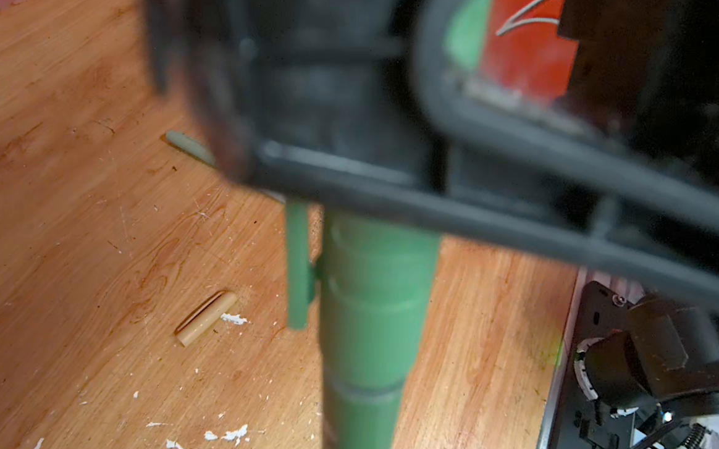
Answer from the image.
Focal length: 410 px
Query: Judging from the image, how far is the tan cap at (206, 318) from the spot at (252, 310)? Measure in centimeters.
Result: Roughly 4.1cm in a straight line.
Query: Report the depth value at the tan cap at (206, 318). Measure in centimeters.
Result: 34.8cm from the camera.
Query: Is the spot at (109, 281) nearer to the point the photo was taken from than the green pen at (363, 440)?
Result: No.
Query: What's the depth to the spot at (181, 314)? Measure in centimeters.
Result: Around 35.2cm.
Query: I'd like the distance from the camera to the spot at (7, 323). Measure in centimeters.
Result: Somewhere near 31.1cm.
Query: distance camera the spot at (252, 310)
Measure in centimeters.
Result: That's 37.0cm.
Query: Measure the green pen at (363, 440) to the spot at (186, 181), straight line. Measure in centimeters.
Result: I'd say 40.3cm.
